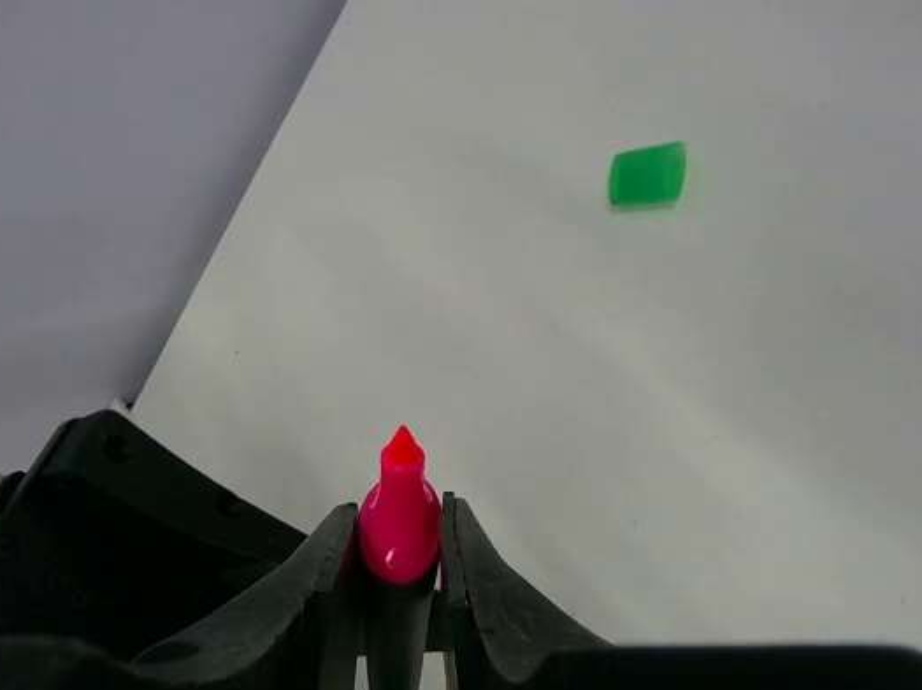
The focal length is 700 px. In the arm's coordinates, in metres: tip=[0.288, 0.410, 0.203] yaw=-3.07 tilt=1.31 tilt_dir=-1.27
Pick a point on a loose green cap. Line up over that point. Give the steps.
Loose green cap: at (647, 174)
Going straight down, the gripper lands at: (698, 586)
Error right in the picture ~ 0.013 m, ignoring height (the point only appears left of the landing spot because of the viewpoint)
Error up in the picture ~ 0.175 m
Picture right, in the arm's axes = (cos(yaw), sin(yaw)) = (cos(-3.07), sin(-3.07)) = (-0.997, -0.072)
Picture up, in the arm's axes = (-sin(yaw), cos(yaw)) = (0.072, -0.997)
Move = error right * picture right + error up * picture up = 0.013 * (-0.997, -0.072) + 0.175 * (0.072, -0.997) = (0.000, -0.175) m
Target = tip + move = (0.288, 0.410) + (0.000, -0.175) = (0.288, 0.235) m
Distance to move = sqrt(0.000**2 + (-0.175)**2) = 0.175 m
Lined up to begin with (within 0.02 m)? 0.175 >= 0.02, so no
